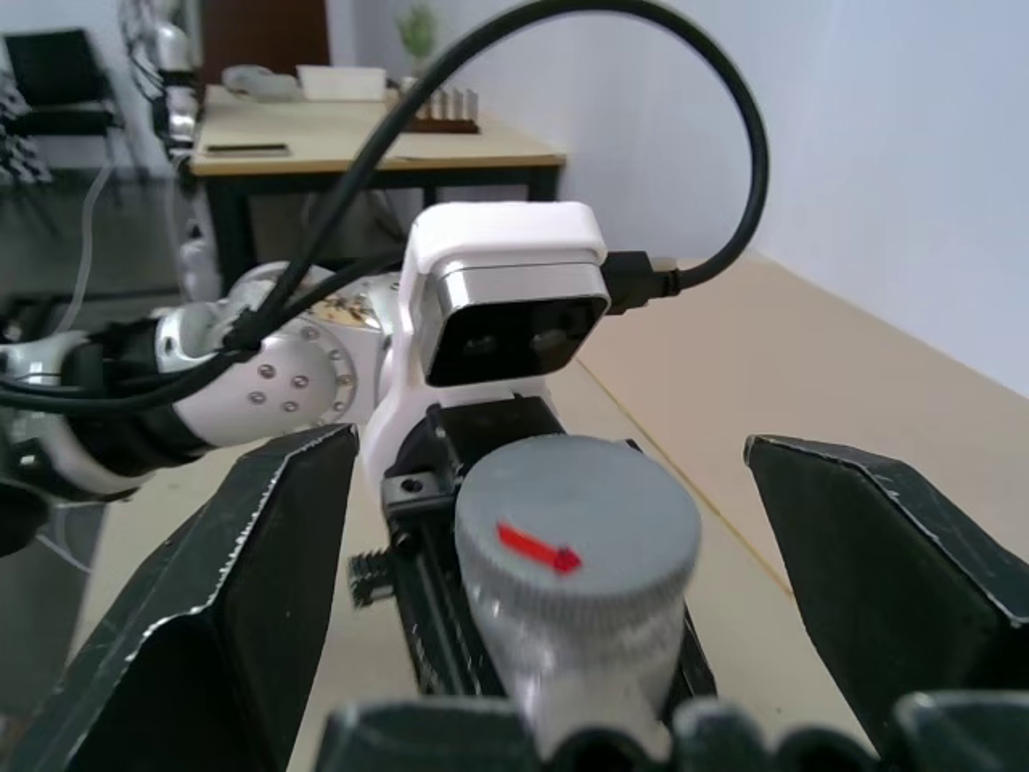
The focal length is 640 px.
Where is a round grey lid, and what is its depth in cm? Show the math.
Location: (573, 529)
Edge pixels: (457, 506), (696, 551)
Apparent span = √((696 - 457)² + (551 - 506)²) = 243 px
True span ≈ 4.4 cm
Depth = focal length × true span / apparent span = 640 × 4.4 / 243 = 11.6 cm
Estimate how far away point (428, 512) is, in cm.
15.4
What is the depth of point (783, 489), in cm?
9.3
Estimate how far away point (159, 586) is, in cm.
6.0
